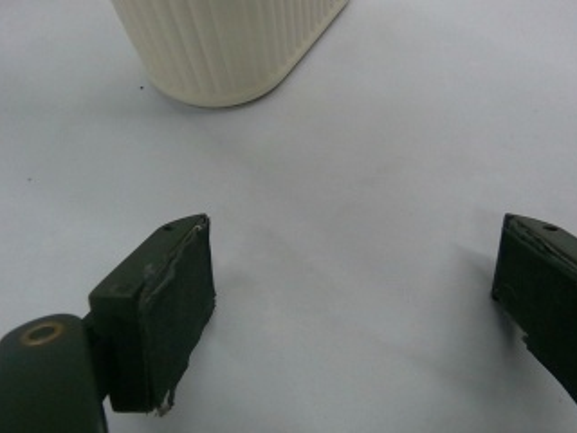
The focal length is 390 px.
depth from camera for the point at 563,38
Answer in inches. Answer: About 5.6 inches.
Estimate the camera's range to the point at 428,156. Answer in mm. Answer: I'd estimate 122 millimetres.
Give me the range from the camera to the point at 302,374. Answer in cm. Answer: The camera is 9.6 centimetres from the point at 302,374.
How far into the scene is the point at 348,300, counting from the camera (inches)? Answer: Somewhere near 4.1 inches.
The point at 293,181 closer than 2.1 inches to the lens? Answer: nope
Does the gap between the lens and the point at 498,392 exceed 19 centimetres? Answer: nope
